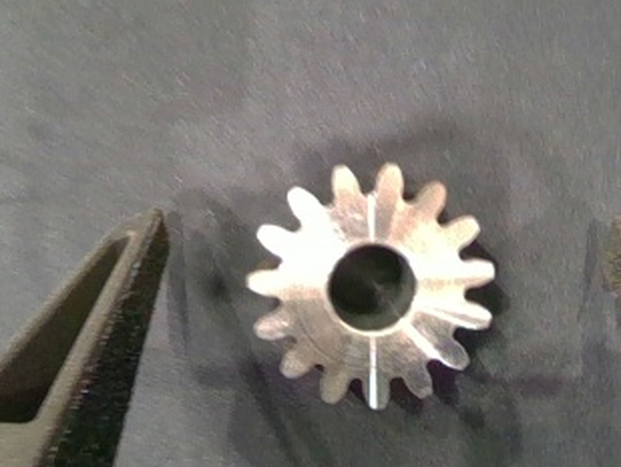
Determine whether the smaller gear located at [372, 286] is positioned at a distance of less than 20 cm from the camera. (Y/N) Y
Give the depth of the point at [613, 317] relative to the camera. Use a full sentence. Seen from the camera, the point at [613, 317] lies at a depth of 13.8 cm.
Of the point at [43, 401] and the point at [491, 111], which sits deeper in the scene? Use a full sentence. Of the point at [43, 401] and the point at [491, 111], the more distant from the viewpoint is the point at [491, 111].
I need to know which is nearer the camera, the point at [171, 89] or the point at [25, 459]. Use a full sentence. Of the point at [171, 89] and the point at [25, 459], nearest the camera position is the point at [25, 459].
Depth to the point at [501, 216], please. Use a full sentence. In this image, the depth of the point at [501, 216] is roughly 13.7 cm.
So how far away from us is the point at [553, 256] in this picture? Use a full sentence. The distance between the lens and the point at [553, 256] is 13.7 cm.
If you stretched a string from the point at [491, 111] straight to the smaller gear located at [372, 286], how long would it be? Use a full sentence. The Euclidean distance from the point at [491, 111] to the smaller gear located at [372, 286] measures 4.5 cm.
